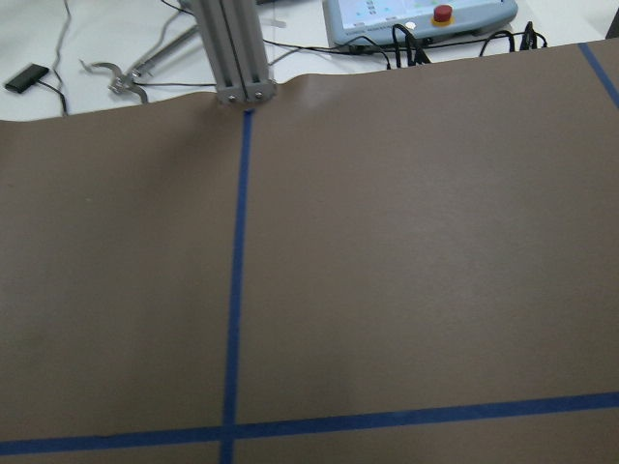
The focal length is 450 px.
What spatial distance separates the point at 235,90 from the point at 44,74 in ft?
1.402

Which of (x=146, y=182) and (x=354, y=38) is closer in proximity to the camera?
(x=146, y=182)

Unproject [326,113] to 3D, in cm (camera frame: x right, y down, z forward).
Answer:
(1.7, -11.7, 44.8)

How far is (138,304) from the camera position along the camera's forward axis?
37.4 cm

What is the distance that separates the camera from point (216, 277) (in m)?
0.380

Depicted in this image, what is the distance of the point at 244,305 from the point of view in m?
0.368

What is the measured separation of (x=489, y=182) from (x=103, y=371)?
1.197 feet

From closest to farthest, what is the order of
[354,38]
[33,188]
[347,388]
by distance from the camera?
[347,388] < [33,188] < [354,38]

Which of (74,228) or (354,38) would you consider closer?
(74,228)

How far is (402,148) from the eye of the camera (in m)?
0.424

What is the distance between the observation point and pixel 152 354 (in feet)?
1.167

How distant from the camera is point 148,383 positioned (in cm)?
34.7

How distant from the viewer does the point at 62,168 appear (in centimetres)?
43.8

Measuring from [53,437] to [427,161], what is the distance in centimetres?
38.3

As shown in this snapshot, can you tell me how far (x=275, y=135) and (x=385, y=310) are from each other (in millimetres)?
201

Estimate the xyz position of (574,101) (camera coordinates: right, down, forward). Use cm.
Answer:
(26.0, -12.6, 43.5)

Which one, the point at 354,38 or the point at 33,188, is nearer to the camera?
the point at 33,188

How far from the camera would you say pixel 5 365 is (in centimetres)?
35.9

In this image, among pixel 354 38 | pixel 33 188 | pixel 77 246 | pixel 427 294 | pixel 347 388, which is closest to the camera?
pixel 347 388

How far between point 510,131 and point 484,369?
0.226m

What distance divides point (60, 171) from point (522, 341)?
1.453 feet

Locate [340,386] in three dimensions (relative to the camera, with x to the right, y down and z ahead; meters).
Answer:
(0.024, 0.118, 0.337)

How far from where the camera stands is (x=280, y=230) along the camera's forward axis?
39.5cm
